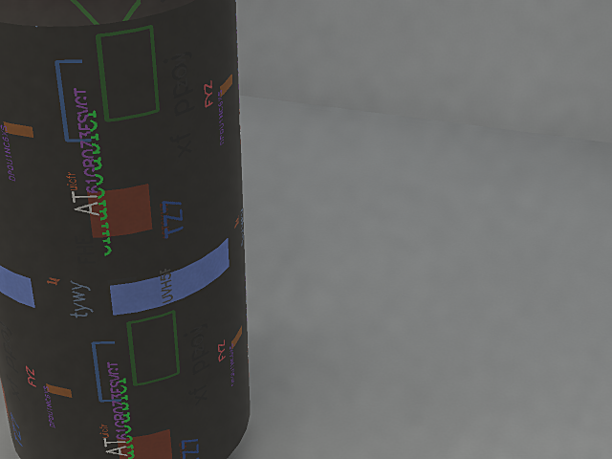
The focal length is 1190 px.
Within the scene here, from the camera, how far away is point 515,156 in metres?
0.447

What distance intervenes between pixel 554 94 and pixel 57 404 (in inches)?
9.73

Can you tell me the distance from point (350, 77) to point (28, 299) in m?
0.233

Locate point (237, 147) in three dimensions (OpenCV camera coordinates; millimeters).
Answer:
(-16, -19, 271)

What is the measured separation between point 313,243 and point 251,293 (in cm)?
3.4

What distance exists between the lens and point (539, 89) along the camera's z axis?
45.1cm

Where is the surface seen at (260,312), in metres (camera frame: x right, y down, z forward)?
(-0.014, 0.026, 0.369)

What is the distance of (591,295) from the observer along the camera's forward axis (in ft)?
1.232

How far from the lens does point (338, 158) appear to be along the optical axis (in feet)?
1.464

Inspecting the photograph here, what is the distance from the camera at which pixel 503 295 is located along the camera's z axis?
0.376 metres

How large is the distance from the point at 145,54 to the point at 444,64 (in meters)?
0.241

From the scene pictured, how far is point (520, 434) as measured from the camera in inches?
12.75

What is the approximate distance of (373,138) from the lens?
45.9cm

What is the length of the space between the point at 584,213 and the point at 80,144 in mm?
227

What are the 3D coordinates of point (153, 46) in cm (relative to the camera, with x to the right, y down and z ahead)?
(-3.0, -3.6, 23.2)

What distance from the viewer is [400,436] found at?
1.060 ft

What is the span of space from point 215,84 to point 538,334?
0.155 meters

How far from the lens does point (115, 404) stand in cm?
27.8
